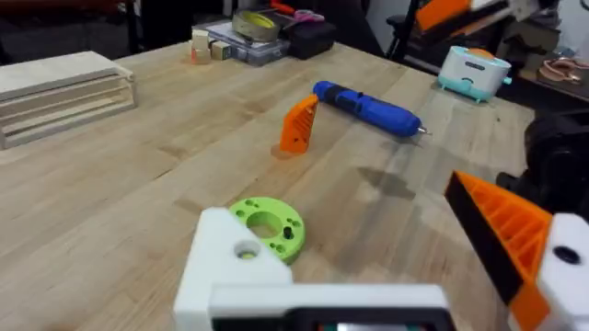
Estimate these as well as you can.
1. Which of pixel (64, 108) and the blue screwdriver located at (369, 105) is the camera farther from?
The blue screwdriver located at (369, 105) is further away.
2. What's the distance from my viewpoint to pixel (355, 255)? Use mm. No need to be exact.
The camera is 362 millimeters from pixel (355, 255).
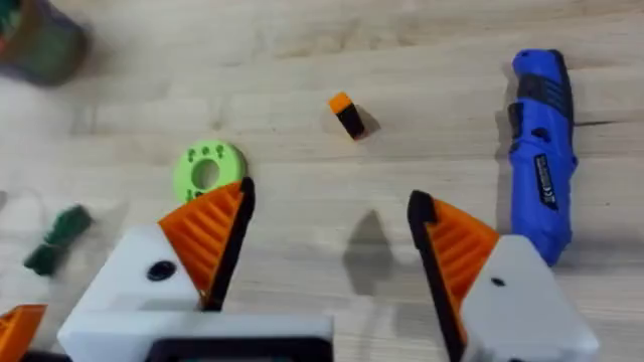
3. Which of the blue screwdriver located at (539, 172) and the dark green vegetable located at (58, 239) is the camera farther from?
The dark green vegetable is further away.
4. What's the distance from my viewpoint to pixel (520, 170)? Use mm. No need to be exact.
The camera is 329 millimeters from pixel (520, 170).
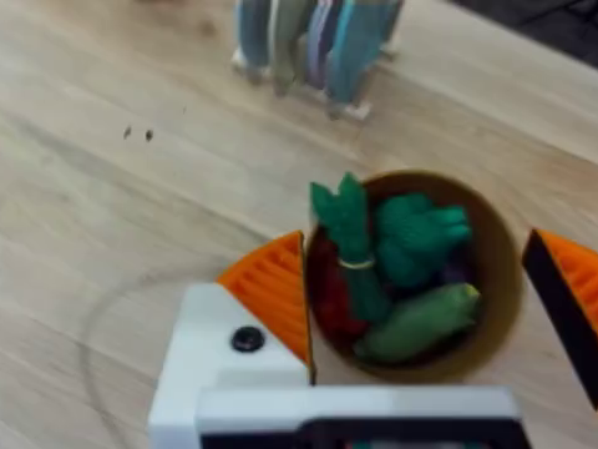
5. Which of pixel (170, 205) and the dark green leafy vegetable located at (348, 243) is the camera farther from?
Pixel (170, 205) is further away.
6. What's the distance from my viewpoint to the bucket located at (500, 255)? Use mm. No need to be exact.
The camera is 294 millimeters from the bucket located at (500, 255).
